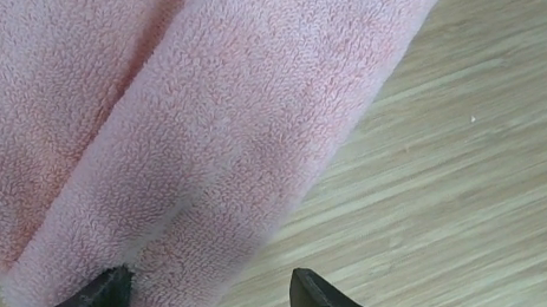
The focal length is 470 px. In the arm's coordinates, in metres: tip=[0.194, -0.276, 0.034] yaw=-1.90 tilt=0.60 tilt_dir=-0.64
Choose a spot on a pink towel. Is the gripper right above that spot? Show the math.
Pink towel: pixel (73, 108)
Going straight down, the gripper lands at: (206, 266)
Gap right in the image ~ -0.040 m
Gap up in the image ~ 0.053 m
Image right, in the arm's axes = (cos(yaw), sin(yaw)) = (cos(-1.90), sin(-1.90)) = (-0.323, -0.946)
Image up, in the arm's axes = (-sin(yaw), cos(yaw)) = (0.946, -0.323)
Move = gap right * image right + gap up * image up = -0.040 * (-0.323, -0.946) + 0.053 * (0.946, -0.323) = (0.063, 0.021) m
New position = tip + move = (0.194, -0.276) + (0.063, 0.021) = (0.257, -0.255) m
Length of the move = sqrt(0.063**2 + 0.021**2) = 0.066 m
Lined up (within 0.02 m)? 0.066 >= 0.02, so no
